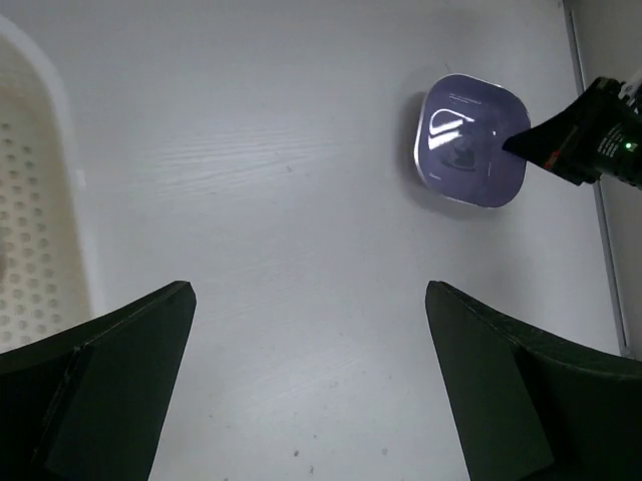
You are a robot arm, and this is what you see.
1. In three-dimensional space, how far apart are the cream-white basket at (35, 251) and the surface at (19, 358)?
Approx. 10.6 in.
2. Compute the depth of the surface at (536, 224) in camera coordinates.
Approx. 21.6 in.
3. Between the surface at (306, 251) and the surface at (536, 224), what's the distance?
Approx. 13.9 in.
